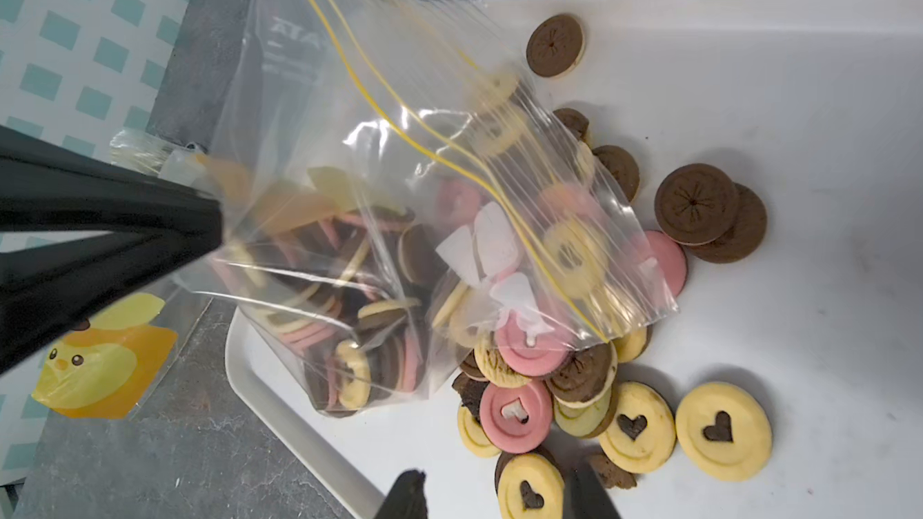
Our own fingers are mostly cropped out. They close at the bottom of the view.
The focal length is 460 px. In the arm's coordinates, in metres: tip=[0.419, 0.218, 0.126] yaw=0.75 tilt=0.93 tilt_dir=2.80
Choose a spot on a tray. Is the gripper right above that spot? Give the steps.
Tray: pixel (897, 323)
Where the gripper would land: (631, 463)
Error right in the image ≈ 0.088 m
Error up in the image ≈ 0.043 m
Image right, in the arm's axes = (cos(yaw), sin(yaw)) = (cos(0.75), sin(0.75)) = (0.732, 0.682)
Image up, in the arm's axes = (-sin(yaw), cos(yaw)) = (-0.682, 0.732)
Move = error right × image right + error up × image up = 0.088 × (0.732, 0.682) + 0.043 × (-0.682, 0.732) = (0.035, 0.091) m
Target = tip + move = (0.419, 0.218) + (0.035, 0.091) = (0.454, 0.309) m
Distance to move = √(0.035² + 0.091²) = 0.097 m
Lined up (within 0.02 m)? 0.097 ≥ 0.02, so no
